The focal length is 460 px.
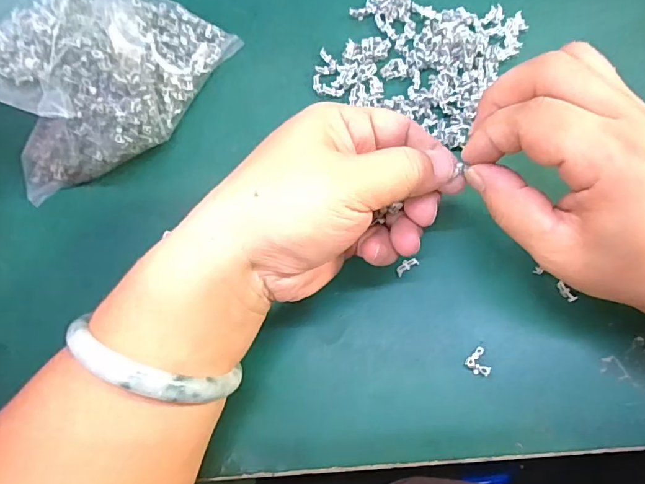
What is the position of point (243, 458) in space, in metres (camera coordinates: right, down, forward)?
(-0.038, 0.108, 0.230)

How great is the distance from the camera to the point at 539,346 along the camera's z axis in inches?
8.78

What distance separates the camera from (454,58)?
10.98 inches

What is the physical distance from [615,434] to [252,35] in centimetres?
31.4

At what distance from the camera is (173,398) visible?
182 mm

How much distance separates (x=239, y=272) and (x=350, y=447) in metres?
0.11

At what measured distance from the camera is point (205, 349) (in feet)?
0.62

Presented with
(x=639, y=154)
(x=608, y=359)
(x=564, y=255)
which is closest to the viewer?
(x=639, y=154)

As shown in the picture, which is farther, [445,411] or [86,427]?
[445,411]

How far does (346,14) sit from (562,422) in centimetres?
27.2

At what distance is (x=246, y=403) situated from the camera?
237 mm

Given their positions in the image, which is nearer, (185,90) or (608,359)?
(608,359)

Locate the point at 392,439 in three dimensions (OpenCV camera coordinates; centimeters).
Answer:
(3.6, 10.0, 22.1)

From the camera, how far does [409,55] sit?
0.29 m

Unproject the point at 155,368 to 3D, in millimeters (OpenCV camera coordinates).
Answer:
(-60, 48, 181)

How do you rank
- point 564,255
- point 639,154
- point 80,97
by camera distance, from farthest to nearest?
point 80,97 → point 564,255 → point 639,154

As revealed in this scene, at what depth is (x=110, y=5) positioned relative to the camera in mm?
285

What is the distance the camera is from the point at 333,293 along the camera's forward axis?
9.82 inches

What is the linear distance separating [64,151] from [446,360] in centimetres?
23.7

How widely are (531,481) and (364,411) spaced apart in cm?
36.7

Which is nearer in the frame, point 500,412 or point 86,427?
point 86,427

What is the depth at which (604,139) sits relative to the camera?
0.496 feet

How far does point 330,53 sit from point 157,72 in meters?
0.10
